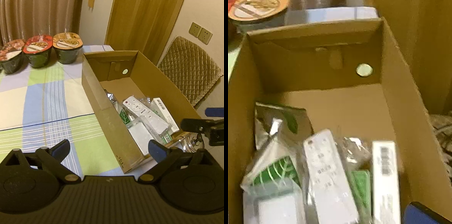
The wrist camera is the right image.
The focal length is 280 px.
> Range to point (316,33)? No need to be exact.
about 41 centimetres
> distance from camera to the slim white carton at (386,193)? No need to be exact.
about 28 centimetres
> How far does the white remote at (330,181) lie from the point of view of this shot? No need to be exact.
about 29 centimetres
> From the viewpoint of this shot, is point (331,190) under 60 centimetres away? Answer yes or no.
yes
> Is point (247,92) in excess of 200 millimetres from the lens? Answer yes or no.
yes
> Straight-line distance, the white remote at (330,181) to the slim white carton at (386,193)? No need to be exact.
about 6 centimetres
